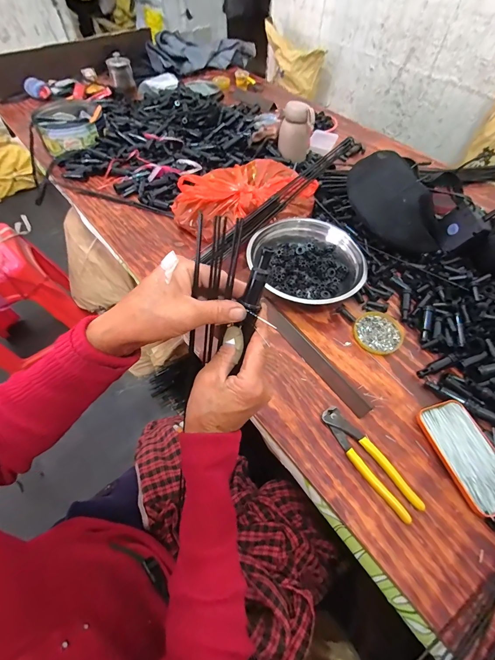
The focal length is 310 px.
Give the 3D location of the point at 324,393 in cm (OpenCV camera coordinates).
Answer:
(12.4, 10.3, 49.3)

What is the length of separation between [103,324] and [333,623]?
107.5cm

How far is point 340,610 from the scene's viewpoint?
88.0 centimetres

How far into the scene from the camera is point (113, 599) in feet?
1.03

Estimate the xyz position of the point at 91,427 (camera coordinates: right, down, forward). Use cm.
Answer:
(-62.1, 38.9, 121.5)

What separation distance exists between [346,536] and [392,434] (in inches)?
6.09

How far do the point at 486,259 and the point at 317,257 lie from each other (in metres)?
0.32

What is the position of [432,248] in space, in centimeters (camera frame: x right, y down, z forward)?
(38.0, -16.7, 62.6)

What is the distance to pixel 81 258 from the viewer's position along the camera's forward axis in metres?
1.00

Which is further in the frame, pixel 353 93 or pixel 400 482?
pixel 353 93

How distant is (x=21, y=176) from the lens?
77.52 inches

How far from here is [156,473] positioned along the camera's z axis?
0.54 m

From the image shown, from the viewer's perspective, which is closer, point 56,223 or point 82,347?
point 82,347

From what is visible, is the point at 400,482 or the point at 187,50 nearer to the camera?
the point at 400,482

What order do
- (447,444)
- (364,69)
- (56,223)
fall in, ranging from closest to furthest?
(447,444), (364,69), (56,223)

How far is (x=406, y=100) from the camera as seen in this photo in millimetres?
1601

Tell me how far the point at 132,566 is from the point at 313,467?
0.26m

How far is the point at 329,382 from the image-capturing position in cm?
49.7

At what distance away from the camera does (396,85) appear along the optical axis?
1.62m

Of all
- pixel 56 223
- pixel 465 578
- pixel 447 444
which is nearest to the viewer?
pixel 465 578

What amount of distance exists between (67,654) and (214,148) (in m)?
0.96

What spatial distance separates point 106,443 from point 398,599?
1.09 metres

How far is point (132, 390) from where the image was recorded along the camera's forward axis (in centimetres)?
127.7
